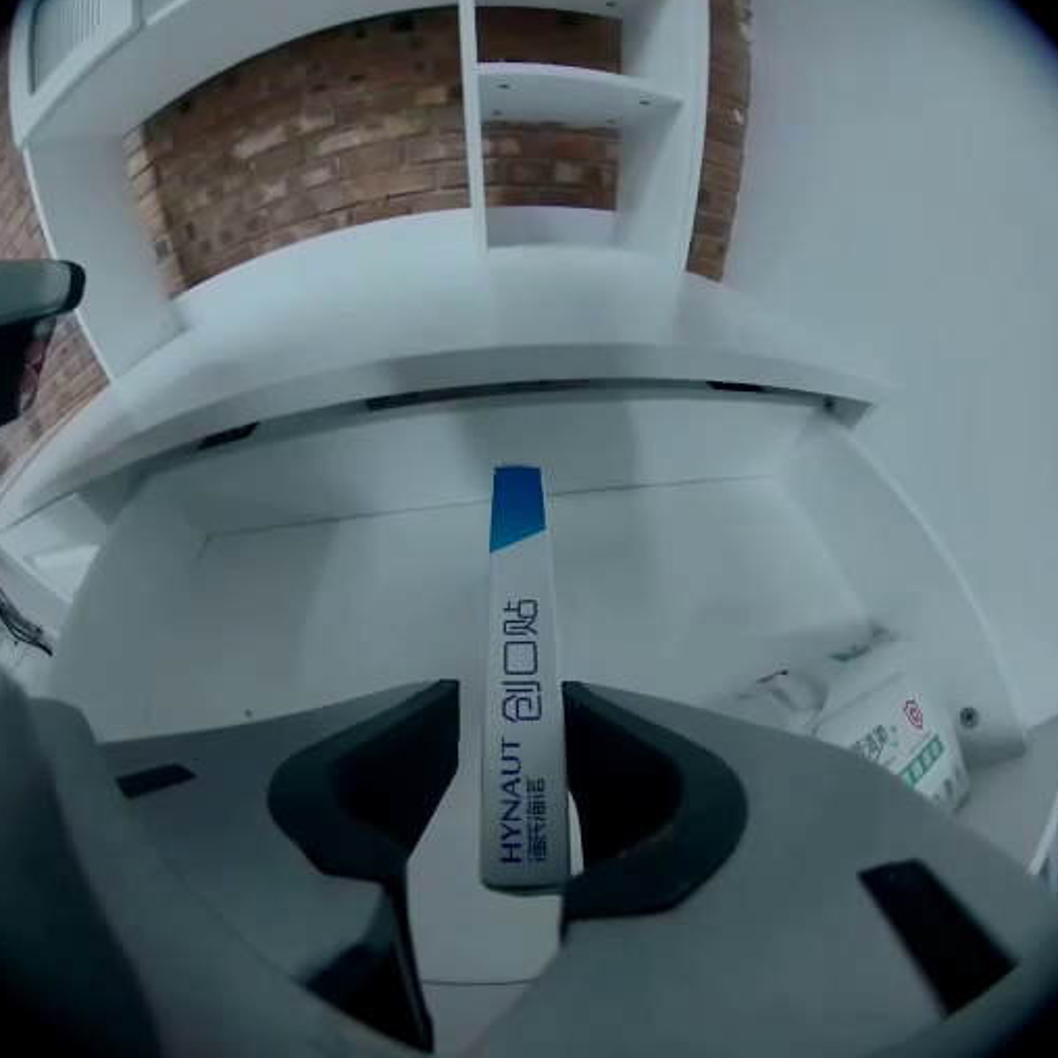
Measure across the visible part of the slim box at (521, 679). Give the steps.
True span ~ 2.1 cm
Opposite edges: (486, 679), (559, 679)
Span in the image = 559 - 486 = 73 px
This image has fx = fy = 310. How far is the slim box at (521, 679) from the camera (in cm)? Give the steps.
Distance = focal length * true span / span in the image = 310 * 2.1 / 73 = 8.9 cm
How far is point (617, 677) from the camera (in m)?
0.154
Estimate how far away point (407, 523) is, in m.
0.210
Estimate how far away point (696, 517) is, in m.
0.203
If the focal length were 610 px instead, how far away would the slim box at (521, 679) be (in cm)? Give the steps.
Distance = focal length * true span / span in the image = 610 * 2.1 / 73 = 17.5 cm
